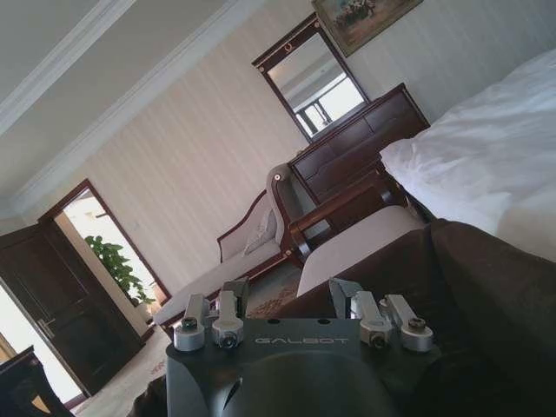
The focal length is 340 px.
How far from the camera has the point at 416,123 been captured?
2.77 metres

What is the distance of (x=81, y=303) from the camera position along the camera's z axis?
3820 mm

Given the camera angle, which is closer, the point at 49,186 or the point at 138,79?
the point at 138,79

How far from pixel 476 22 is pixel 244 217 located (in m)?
2.79

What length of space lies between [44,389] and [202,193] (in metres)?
2.15

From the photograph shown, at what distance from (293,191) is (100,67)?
199.5cm

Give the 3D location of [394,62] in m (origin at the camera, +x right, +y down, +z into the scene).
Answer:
(1.113, -1.385, 3.130)

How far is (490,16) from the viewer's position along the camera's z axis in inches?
115.22

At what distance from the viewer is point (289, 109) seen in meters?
3.31

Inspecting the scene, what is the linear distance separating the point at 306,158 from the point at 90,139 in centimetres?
241.0

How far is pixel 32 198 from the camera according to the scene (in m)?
3.98

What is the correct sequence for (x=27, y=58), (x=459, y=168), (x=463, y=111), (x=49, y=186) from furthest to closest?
(x=49, y=186), (x=27, y=58), (x=463, y=111), (x=459, y=168)

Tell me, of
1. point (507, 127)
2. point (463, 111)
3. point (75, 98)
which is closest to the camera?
point (507, 127)

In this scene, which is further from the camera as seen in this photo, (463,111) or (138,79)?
(138,79)

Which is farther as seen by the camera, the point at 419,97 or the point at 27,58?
the point at 419,97

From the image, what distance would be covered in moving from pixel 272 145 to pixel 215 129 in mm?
625

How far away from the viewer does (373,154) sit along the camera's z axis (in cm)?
286.7

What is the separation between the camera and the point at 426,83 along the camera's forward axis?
10.234 ft

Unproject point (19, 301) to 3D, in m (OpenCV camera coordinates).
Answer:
(-2.502, 0.879, 3.308)

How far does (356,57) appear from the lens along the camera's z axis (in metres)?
3.17

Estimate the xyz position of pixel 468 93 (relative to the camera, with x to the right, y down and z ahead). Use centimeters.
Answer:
(175.8, -107.2, 305.8)

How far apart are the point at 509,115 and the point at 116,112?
3.68 meters

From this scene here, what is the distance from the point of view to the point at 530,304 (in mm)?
197
